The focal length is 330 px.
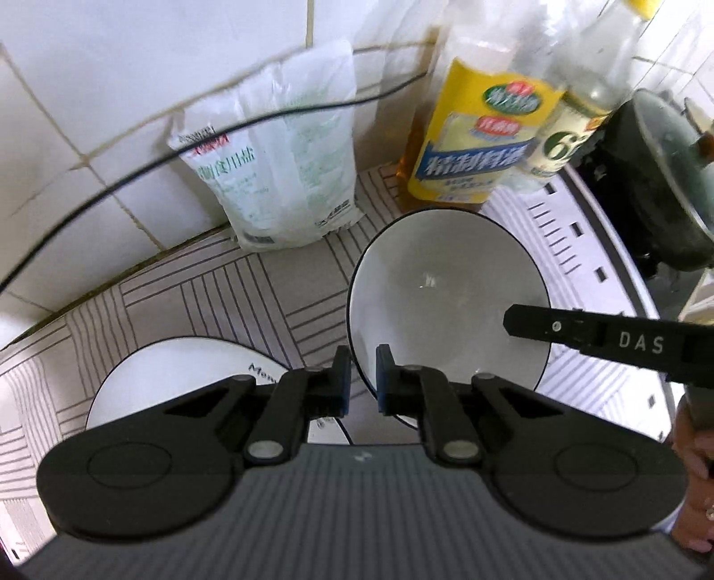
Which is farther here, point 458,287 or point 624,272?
point 624,272

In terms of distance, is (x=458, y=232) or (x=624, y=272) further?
(x=624, y=272)

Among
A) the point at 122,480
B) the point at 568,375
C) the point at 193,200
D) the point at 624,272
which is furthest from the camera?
the point at 624,272

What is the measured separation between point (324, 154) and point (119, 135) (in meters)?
0.130

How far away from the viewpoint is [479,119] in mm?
177

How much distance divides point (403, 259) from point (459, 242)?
0.118 ft

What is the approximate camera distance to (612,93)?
181mm

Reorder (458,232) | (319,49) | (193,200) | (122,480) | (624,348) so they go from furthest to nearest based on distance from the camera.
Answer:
(193,200) → (458,232) → (319,49) → (624,348) → (122,480)

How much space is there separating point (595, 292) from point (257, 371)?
33.9 cm

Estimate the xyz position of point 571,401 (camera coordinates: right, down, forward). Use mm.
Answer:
(203, 116, 259)

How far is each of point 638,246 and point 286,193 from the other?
45.3 cm

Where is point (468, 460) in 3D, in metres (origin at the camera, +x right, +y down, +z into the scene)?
(0.021, 0.035, 0.056)

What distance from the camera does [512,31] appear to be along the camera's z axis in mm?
127

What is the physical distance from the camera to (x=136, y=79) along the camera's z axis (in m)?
0.121

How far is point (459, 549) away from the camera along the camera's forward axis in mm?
35

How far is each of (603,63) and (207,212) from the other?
34.6 cm

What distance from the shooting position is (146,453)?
0.052 metres

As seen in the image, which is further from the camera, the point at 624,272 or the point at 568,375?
the point at 624,272

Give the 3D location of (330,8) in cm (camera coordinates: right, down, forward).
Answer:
(-1.7, -15.2, 14.0)

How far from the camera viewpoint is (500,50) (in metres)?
0.138

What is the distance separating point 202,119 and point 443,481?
18.9 cm

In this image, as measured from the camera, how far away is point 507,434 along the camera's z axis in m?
0.066

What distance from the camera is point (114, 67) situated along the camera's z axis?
0.106 m
